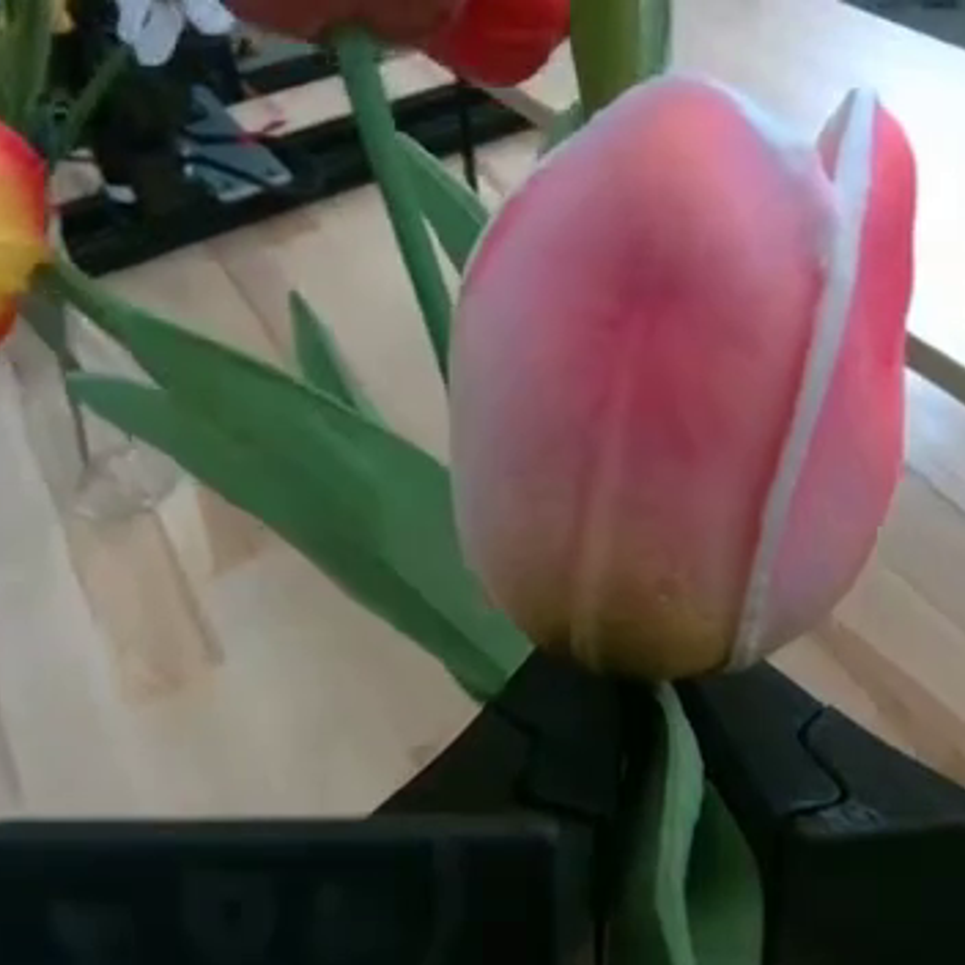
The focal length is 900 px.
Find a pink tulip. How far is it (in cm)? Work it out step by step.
Position in the image: (675, 371)
Opposite edges: (662, 678), (693, 82)
Size in the image = √((693 − 662)² + (678 − 82)²) = 597 px
Real size ≈ 5.4 cm
Distance from the camera = focal length × real size ÷ size in the image = 900 × 5.4 ÷ 597 = 8.1 cm
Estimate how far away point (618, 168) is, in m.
0.076
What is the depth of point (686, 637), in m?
0.083
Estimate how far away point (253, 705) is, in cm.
36.5
